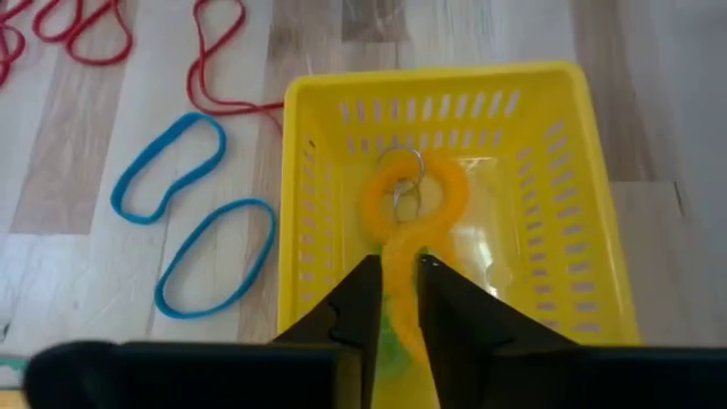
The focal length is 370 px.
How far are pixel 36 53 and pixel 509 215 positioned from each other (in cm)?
29.8

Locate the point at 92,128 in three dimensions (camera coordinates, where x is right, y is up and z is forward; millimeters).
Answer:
(-158, 46, 213)

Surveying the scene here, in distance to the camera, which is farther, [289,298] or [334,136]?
[334,136]

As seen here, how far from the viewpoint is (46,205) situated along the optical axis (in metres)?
0.203

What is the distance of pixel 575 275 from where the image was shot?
0.137m

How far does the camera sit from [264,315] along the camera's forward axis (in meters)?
0.179

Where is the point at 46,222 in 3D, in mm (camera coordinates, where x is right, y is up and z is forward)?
(-175, -8, 200)

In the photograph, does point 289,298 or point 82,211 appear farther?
point 82,211

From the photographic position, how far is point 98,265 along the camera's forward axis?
19.2 centimetres

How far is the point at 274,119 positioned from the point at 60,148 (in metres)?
0.127

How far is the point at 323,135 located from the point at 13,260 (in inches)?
7.19

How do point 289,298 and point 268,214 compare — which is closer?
point 289,298

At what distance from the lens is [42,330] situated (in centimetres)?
18.5

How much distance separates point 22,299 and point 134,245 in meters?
0.063

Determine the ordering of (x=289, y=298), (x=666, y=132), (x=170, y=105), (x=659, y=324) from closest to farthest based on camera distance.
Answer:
1. (x=289, y=298)
2. (x=659, y=324)
3. (x=666, y=132)
4. (x=170, y=105)

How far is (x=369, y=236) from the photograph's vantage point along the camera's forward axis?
179mm

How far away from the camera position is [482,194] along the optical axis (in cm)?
18.3

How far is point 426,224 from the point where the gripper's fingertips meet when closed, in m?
0.061

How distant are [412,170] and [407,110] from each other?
33 millimetres

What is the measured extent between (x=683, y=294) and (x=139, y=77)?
1.019ft

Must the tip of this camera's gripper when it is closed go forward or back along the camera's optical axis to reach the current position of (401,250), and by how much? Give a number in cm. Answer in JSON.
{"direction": "forward", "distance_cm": 5.8}

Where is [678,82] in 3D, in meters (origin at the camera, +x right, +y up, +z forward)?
(0.168, 0.066, 0.194)

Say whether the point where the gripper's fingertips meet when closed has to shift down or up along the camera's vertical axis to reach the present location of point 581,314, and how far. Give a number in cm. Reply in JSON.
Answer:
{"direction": "down", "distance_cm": 2.1}

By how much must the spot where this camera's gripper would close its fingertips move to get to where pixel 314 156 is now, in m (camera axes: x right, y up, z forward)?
(-0.031, 0.040, 0.047)

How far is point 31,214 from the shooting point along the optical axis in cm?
20.2

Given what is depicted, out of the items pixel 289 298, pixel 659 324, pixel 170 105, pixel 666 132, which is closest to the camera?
pixel 289 298

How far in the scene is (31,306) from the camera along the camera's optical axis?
0.189 m
